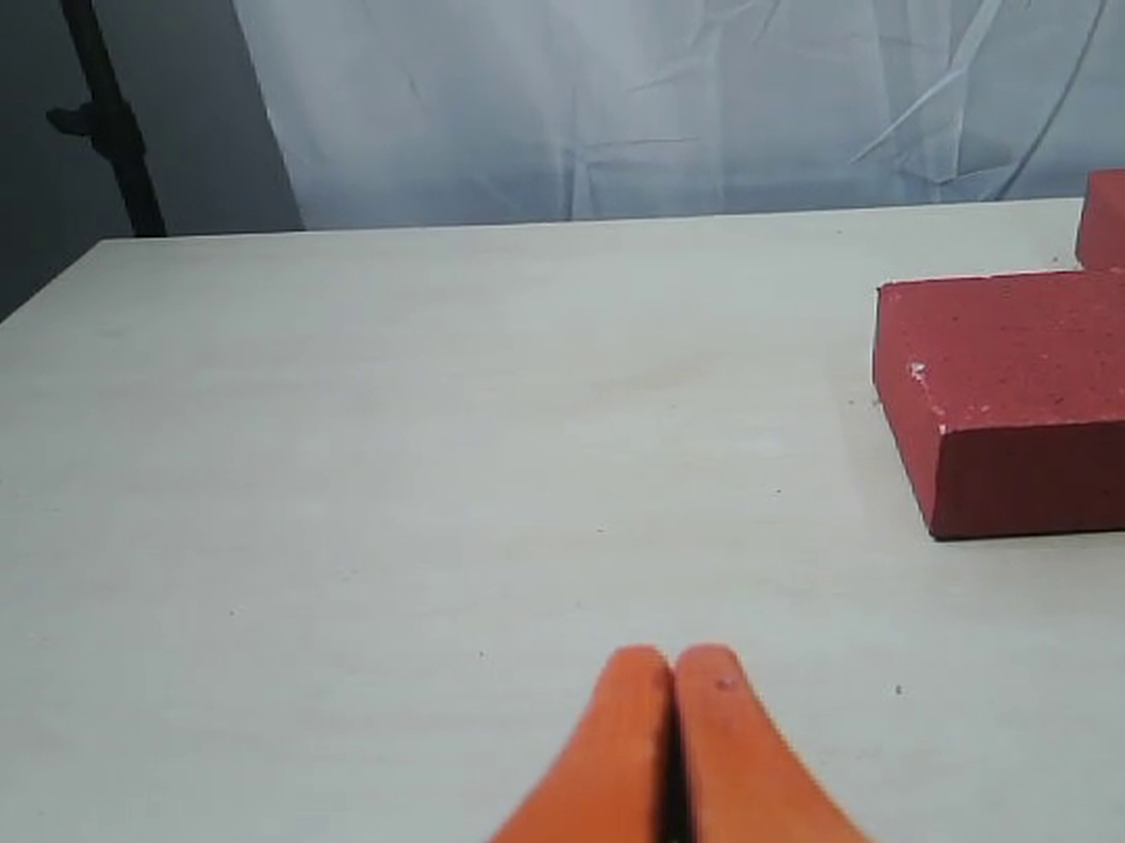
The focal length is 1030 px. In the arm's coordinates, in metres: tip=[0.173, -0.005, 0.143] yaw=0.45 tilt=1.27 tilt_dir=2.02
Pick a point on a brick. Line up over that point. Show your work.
Brick: at (1123, 397)
Where the gripper would land: below the image
Error right in the image ≈ 0.162 m
Error up in the image ≈ 0.228 m
Image right, in the arm's axes = (cos(yaw), sin(yaw)) = (cos(0.45), sin(0.45)) = (0.900, 0.435)
Image up, in the arm's axes = (-sin(yaw), cos(yaw)) = (-0.435, 0.900)
Move = error right × image right + error up × image up = 0.162 × (0.900, 0.435) + 0.228 × (-0.435, 0.900) = (0.047, 0.276) m
Goal = tip + move = (0.173, -0.005) + (0.047, 0.276) = (0.220, 0.271) m
Distance to move = √(0.047² + 0.276²) = 0.280 m
Lined up before moving (within 0.02 m)? 0.280 ≥ 0.02, so no
